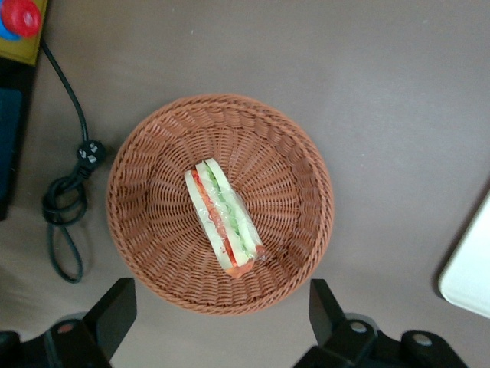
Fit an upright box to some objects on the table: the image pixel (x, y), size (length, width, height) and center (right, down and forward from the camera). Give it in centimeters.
black power cable: [90, 153]; [33.1, 9.3, 3.0]; [-24.2, -2.2, 42.0] cm

